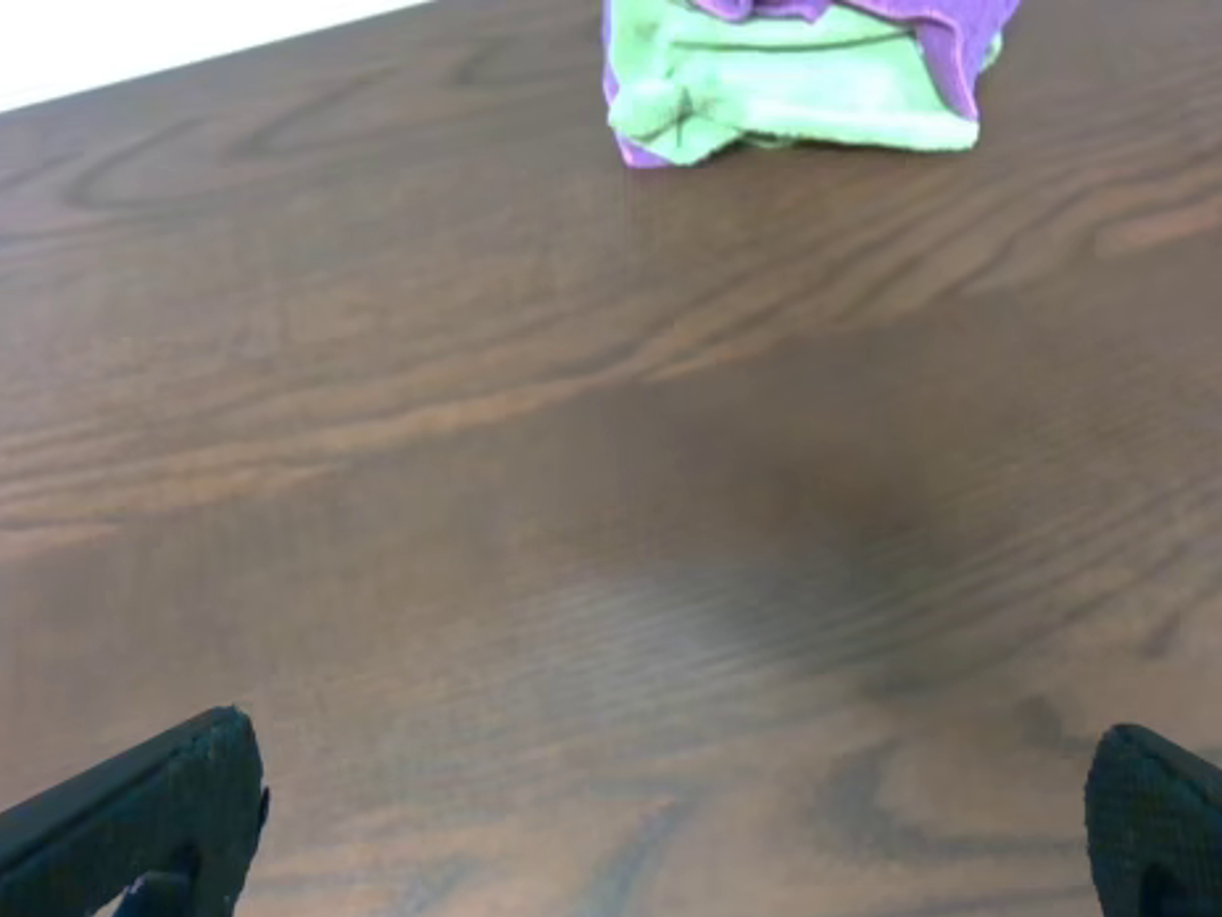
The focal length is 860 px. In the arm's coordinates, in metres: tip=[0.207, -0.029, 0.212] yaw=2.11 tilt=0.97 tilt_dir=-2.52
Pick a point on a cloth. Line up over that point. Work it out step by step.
Cloth: pixel (759, 80)
Where the gripper would land: (750, 911)
Offset right in the picture ≈ 0.022 m
Offset up in the picture ≈ 0.353 m
Picture right, in the arm's axes = (cos(yaw), sin(yaw)) = (cos(2.11), sin(2.11)) = (-0.513, 0.858)
Picture up, in the arm's axes = (-sin(yaw), cos(yaw)) = (-0.858, -0.513)
Move = offset right * picture right + offset up * picture up = 0.022 * (-0.513, 0.858) + 0.353 * (-0.858, -0.513) = (-0.314, -0.162) m
New position = tip + move = (0.207, -0.029) + (-0.314, -0.162) = (-0.107, -0.191) m
Distance to move = sqrt((-0.314)^2 + (-0.162)^2) = 0.353 m
Lined up before moving (within 0.02 m)? 0.353 >= 0.02, so no
